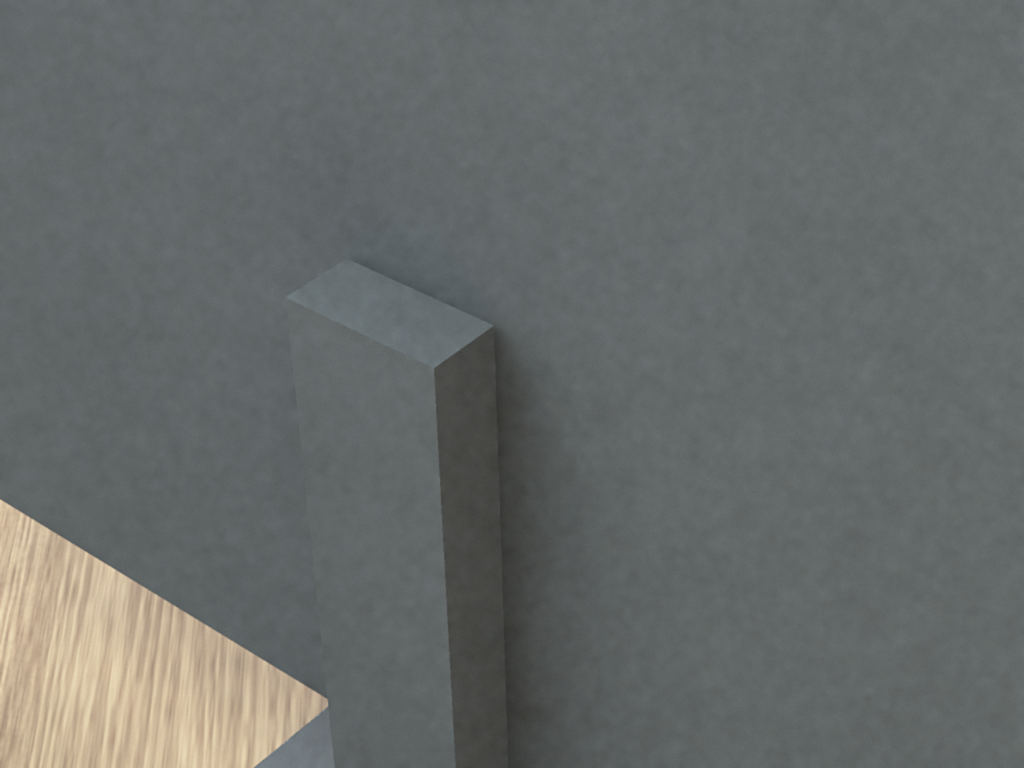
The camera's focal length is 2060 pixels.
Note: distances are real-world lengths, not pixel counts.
distance the spot at pixel (979, 311) to the spot at pixel (817, 604): 111 mm
the spot at pixel (817, 604) observed depth: 533 mm
the spot at pixel (77, 343) camera depth: 716 mm
Distance (the spot at pixel (610, 547), the spot at pixel (342, 586)): 96 mm
the spot at pixel (474, 762) range from camera: 645 mm
